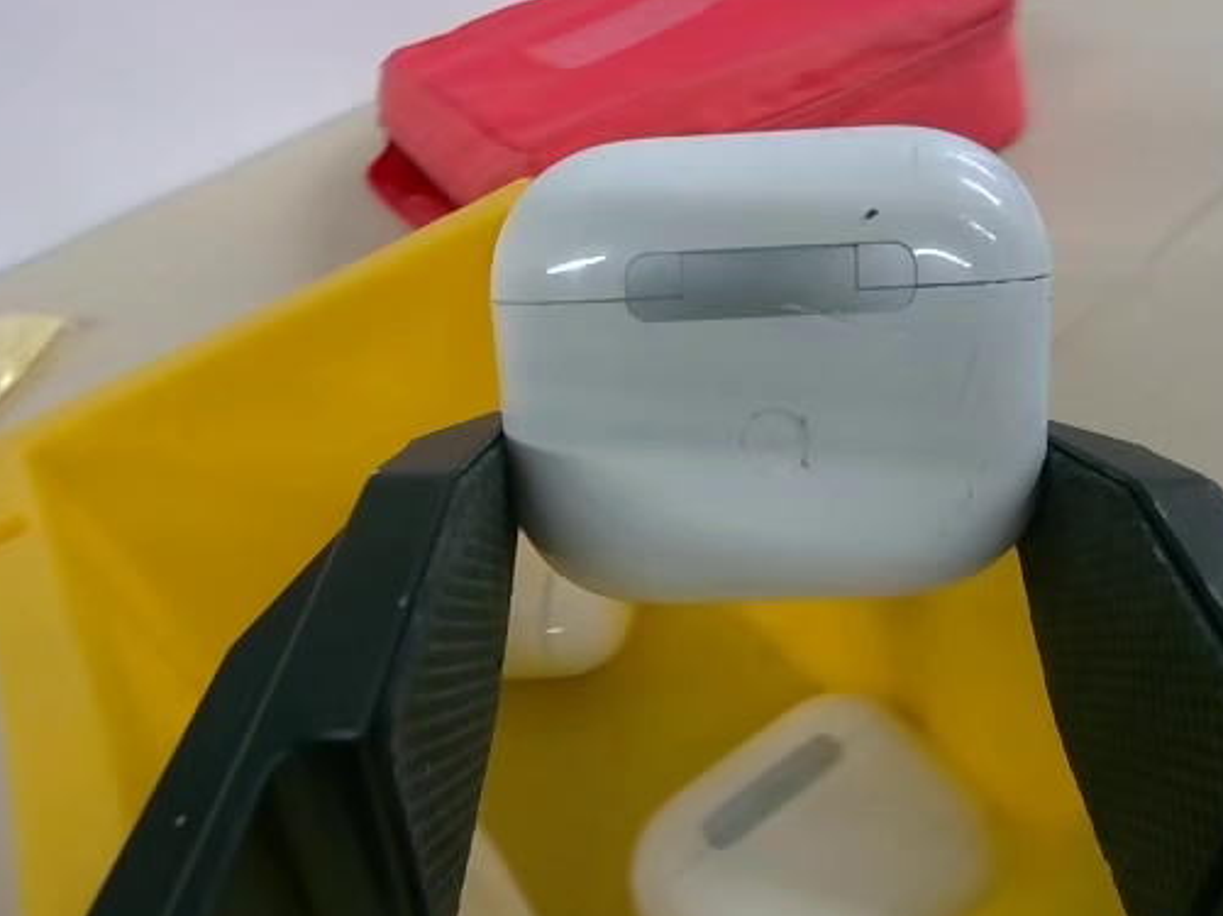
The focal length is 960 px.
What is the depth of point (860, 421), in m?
0.086
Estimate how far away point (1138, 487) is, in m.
0.077
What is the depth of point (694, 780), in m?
0.194
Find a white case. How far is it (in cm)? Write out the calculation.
Pixel: (770, 360)
Edge pixels: (501, 374), (1048, 355)
Span in pixels = √((1048 - 501)² + (374 - 355)²) = 547 px
True span ≈ 5.0 cm
Distance from the camera = focal length × true span / span in pixels = 960 × 5.0 / 547 = 8.8 cm
